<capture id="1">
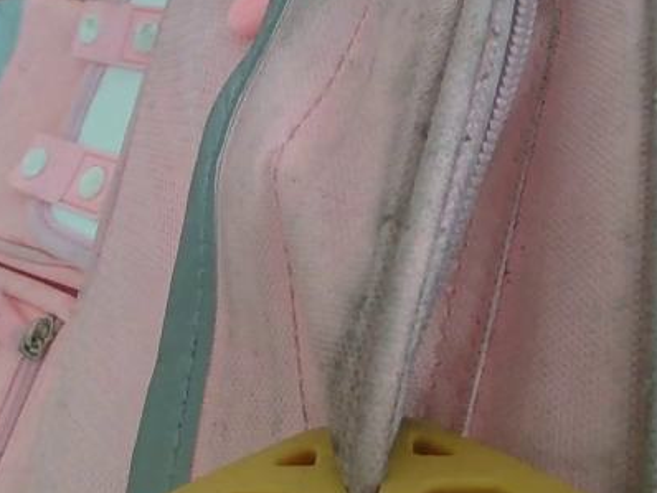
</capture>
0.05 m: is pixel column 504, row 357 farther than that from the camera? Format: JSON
{"result": true}

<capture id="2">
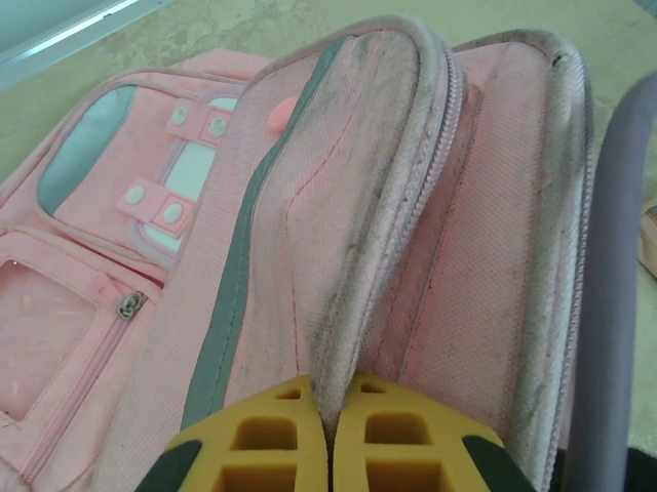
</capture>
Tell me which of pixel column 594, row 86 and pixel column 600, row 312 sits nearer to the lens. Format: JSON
{"result": "pixel column 600, row 312"}

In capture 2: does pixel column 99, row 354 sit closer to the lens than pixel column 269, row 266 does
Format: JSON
{"result": false}

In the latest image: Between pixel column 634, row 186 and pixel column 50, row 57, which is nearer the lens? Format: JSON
{"result": "pixel column 634, row 186"}

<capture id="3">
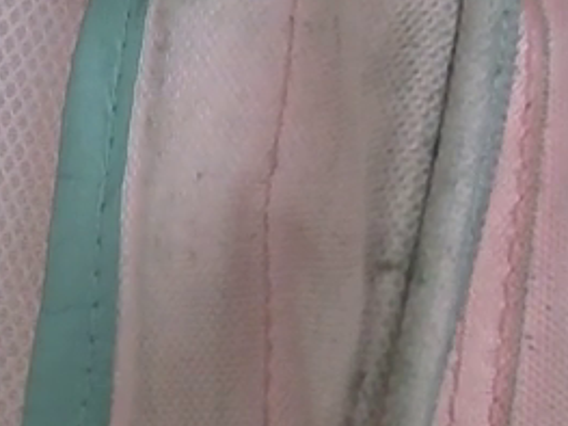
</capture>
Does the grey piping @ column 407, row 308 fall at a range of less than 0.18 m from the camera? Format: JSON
{"result": true}

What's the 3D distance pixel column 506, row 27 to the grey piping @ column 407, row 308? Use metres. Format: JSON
{"result_m": 0.032}

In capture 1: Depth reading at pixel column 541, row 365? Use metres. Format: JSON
{"result_m": 0.086}

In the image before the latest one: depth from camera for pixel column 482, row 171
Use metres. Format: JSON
{"result_m": 0.091}

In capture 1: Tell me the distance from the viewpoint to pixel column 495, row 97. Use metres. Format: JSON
{"result_m": 0.084}

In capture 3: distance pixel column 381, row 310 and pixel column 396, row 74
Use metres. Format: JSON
{"result_m": 0.024}

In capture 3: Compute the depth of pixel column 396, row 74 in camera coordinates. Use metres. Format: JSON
{"result_m": 0.086}

